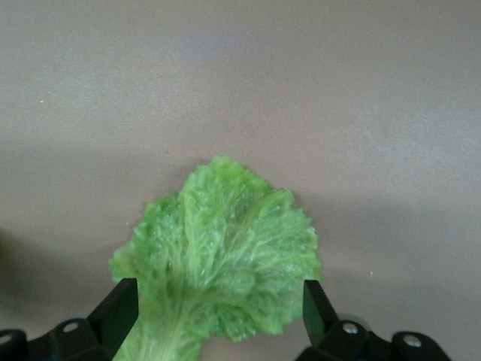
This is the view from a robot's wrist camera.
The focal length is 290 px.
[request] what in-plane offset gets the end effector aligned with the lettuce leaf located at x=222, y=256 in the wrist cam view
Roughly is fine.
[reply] left by 1 millimeter, up by 15 millimeters
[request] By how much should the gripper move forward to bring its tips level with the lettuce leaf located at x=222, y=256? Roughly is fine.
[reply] roughly 7 millimeters
